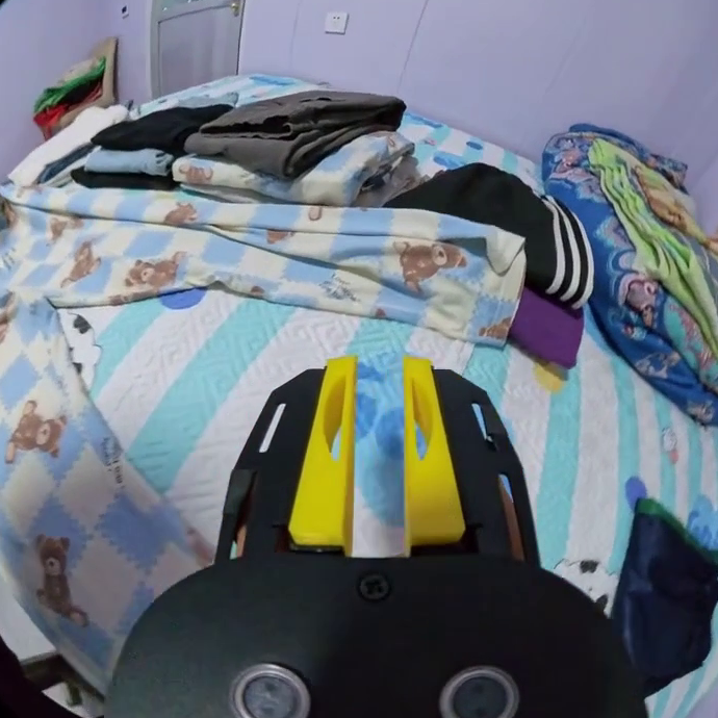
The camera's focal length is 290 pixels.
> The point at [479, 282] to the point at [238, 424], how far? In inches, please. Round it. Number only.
12
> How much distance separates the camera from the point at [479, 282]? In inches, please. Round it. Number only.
13
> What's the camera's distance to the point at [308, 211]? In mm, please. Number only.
385
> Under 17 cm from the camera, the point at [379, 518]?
no
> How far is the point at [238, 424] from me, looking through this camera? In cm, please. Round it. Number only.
27
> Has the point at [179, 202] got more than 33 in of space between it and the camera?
no
